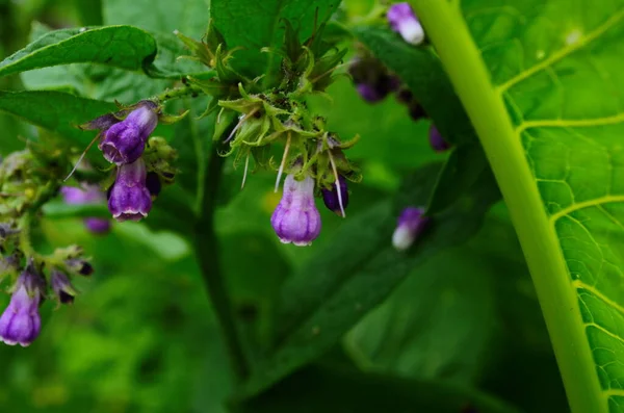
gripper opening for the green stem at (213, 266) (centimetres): 0.4
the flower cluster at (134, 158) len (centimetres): 2.1
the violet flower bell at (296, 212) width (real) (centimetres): 0.8
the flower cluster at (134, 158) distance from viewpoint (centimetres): 22.4
